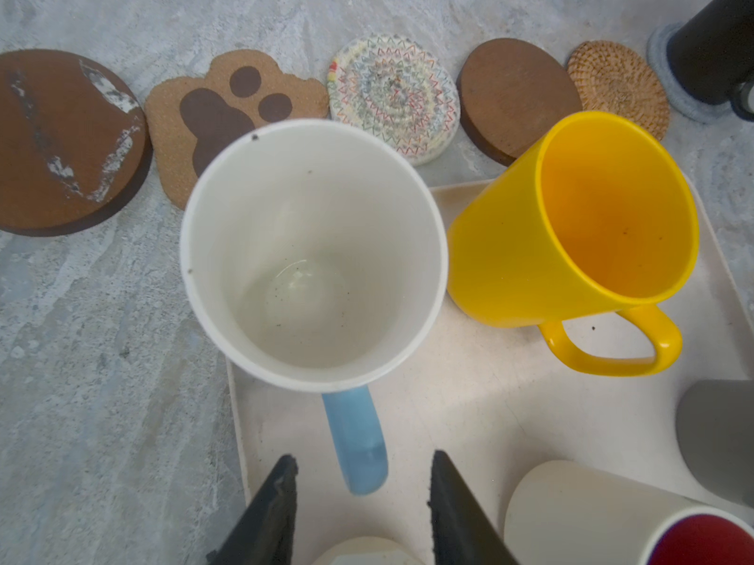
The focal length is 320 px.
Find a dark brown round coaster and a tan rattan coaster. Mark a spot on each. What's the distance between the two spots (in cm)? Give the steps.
Dark brown round coaster: at (37, 144), depth ≈ 18.0 cm
Tan rattan coaster: at (618, 85), depth ≈ 28.8 cm
Offset across the image ≈ 43.0 cm
Depth offset = 28.8 - 18.0 = 10.8 cm
Distance = sqrt(offset across the image^2 + depth offset^2) = sqrt(43.0^2 + 10.8^2) = 44.3 cm
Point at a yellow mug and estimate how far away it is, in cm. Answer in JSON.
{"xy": [618, 262], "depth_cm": 16.3}
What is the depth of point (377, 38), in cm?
24.5
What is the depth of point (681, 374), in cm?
23.8
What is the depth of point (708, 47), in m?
0.280
